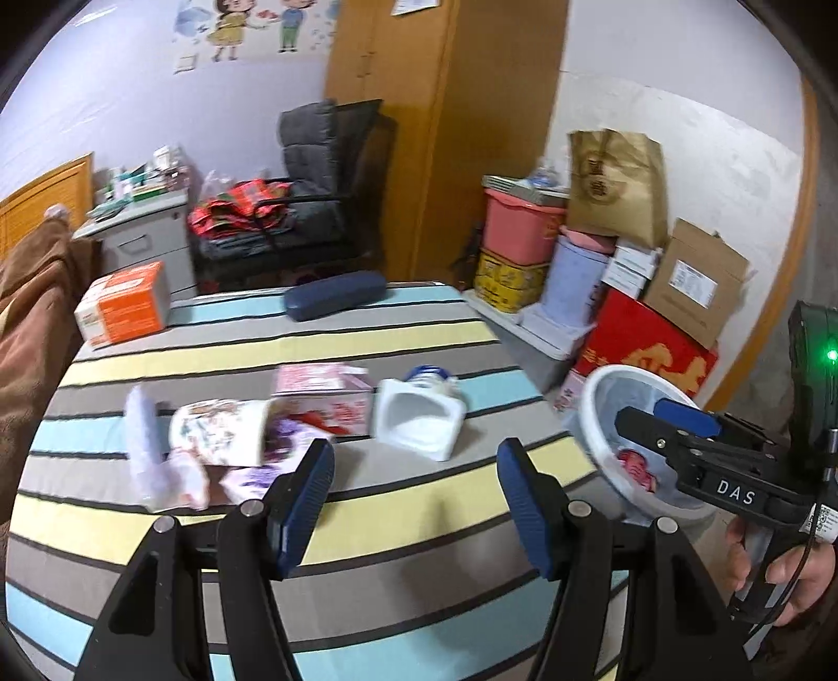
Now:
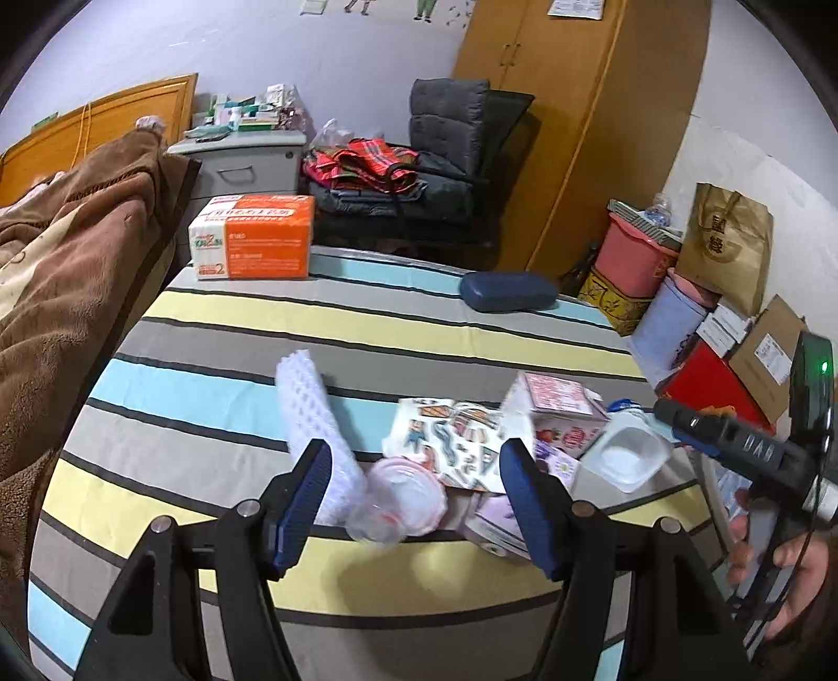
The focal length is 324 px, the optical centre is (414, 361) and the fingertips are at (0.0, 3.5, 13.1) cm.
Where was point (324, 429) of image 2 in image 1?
[142, 440]
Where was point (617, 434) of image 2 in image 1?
[392, 402]
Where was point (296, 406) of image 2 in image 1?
[131, 428]
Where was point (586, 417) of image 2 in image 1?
[336, 392]
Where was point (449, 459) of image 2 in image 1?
[205, 443]
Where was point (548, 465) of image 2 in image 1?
[292, 442]
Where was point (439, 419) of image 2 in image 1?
[200, 415]
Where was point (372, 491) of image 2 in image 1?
[168, 476]
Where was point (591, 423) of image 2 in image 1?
[349, 397]
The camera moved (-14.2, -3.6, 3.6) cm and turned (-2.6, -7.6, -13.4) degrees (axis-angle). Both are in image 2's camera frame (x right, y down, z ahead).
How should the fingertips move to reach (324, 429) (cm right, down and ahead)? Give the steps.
Same point in image 1: (142, 440)
Lens distortion: too large to triangulate
Estimated depth: about 16.6 cm
Right of the camera: about -4.8 cm
Down from the camera: about 3.6 cm
Offset = (right, down, depth) - fingertips = (-4.8, 3.6, 16.6) - (0.0, 3.5, 13.1) = (-4.8, 0.1, 3.5) cm
Between the fingers? no
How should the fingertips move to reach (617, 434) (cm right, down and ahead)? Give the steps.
Same point in image 1: (392, 402)
Lens distortion: too large to triangulate
Estimated depth: about 19.9 cm
Right of the camera: about 14.9 cm
Down from the camera: about 5.3 cm
Offset = (right, down, depth) - fingertips = (14.9, 5.3, 19.9) - (0.0, 3.5, 13.1) = (14.9, 1.8, 6.8) cm
Between the fingers? no
